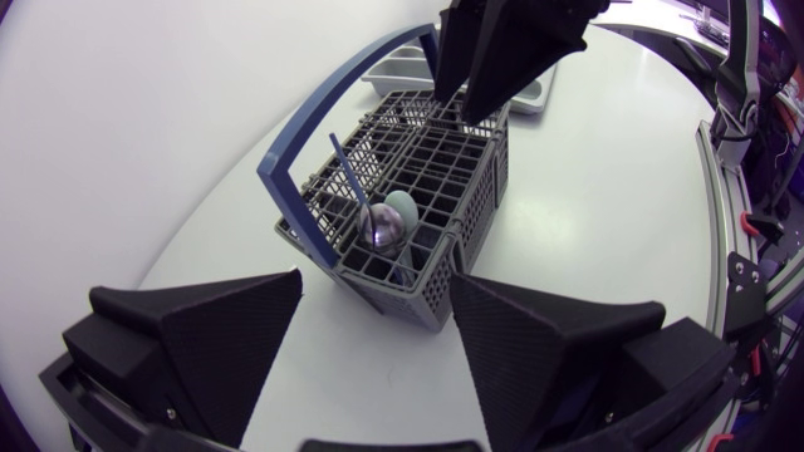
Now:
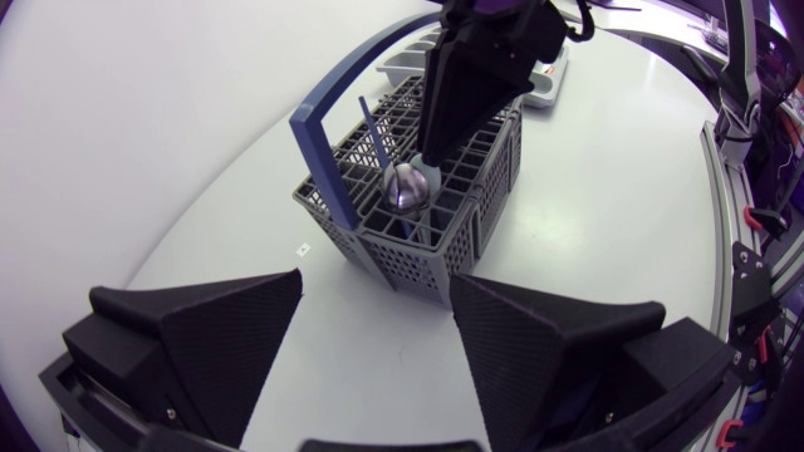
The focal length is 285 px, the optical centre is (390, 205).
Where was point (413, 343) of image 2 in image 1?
[402, 364]
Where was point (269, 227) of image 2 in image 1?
[260, 248]
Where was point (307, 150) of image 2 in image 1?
[276, 198]
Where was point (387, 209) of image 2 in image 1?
[364, 247]
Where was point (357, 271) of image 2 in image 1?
[345, 294]
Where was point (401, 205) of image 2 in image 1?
[378, 243]
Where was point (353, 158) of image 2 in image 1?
[331, 189]
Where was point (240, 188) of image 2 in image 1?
[231, 207]
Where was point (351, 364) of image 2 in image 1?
[343, 385]
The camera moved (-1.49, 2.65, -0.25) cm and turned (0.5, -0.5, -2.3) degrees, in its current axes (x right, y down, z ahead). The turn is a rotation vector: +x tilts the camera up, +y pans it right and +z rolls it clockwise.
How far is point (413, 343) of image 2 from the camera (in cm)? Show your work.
Match in image 1: (402, 364)
Lens distortion: too large to triangulate
Depth: about 24.8 cm
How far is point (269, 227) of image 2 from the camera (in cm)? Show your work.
Match in image 1: (260, 248)
Lens distortion: too large to triangulate
Depth: about 40.6 cm
